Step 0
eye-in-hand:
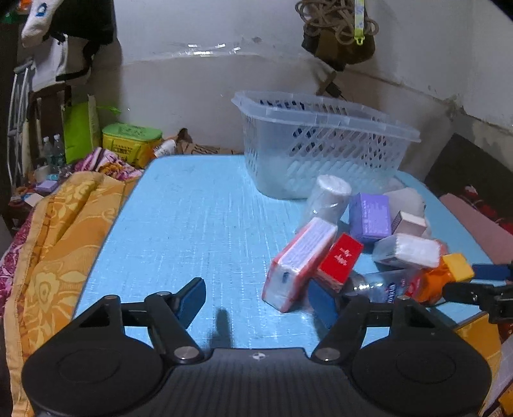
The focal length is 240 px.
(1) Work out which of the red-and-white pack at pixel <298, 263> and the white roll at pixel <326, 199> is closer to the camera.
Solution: the red-and-white pack
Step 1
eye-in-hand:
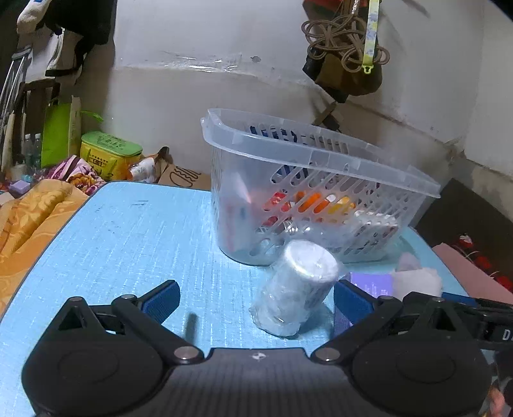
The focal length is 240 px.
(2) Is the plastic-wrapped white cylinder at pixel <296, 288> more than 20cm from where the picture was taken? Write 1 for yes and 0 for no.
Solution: 0
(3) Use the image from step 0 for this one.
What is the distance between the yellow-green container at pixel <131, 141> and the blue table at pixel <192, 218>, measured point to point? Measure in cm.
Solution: approx. 80.9cm
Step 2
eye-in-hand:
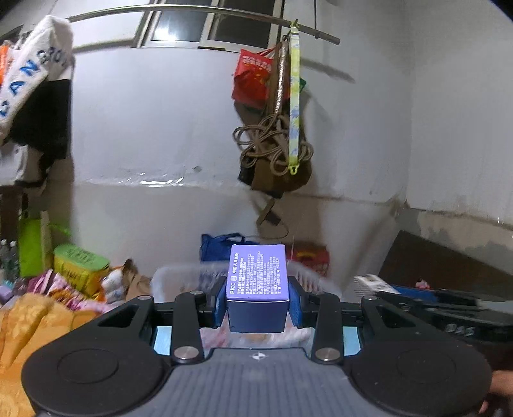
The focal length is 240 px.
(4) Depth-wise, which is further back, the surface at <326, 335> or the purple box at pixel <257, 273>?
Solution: the purple box at pixel <257, 273>
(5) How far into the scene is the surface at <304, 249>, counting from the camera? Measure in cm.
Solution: approx. 116.2cm
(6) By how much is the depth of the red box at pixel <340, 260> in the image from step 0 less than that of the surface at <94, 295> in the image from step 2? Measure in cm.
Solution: 66.7cm
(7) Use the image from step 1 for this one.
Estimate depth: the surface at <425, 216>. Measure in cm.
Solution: approx. 106.4cm
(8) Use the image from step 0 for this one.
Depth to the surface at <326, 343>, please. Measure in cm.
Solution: approx. 6.5cm
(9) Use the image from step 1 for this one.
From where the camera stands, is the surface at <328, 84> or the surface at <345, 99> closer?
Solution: the surface at <328, 84>
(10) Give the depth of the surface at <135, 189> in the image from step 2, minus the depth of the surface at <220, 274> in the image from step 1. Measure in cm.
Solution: 72.4cm
